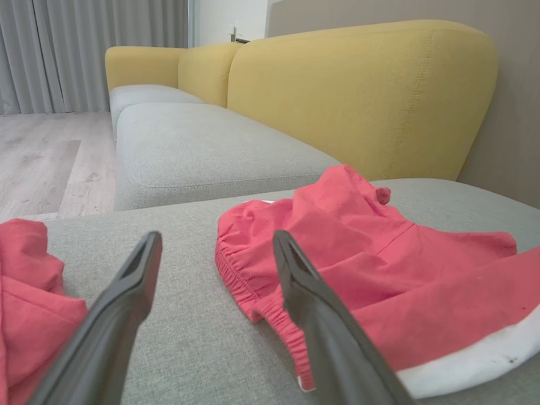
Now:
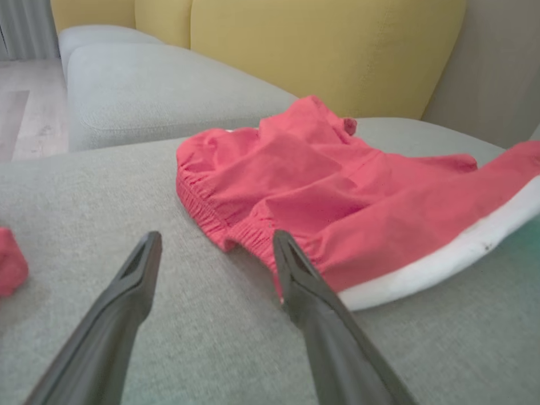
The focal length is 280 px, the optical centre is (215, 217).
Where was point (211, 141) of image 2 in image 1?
[249, 213]
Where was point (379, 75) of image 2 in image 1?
[412, 137]
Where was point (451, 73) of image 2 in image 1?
[487, 133]
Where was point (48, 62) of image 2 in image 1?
[98, 114]
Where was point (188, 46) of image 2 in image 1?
[225, 104]
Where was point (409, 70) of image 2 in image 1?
[443, 132]
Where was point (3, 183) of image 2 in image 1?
[67, 243]
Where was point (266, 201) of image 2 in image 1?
hidden
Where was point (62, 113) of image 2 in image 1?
[108, 161]
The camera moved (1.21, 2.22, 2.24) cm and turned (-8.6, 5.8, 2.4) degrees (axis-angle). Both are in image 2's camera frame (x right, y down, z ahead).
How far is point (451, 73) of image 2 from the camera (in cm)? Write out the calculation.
In image 1: (487, 133)
Lens distortion: too large to triangulate
Depth by eye ≈ 71.7 cm
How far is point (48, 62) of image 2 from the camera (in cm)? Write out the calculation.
In image 1: (98, 114)
Lens distortion: small
Without the rotation = (98, 114) rotated by (8.6, -5.8, -2.4) degrees = (47, 62)
Parallax in x = 47 - 48 = -1 px, too small to triangulate
Depth by eye ≈ 260.1 cm
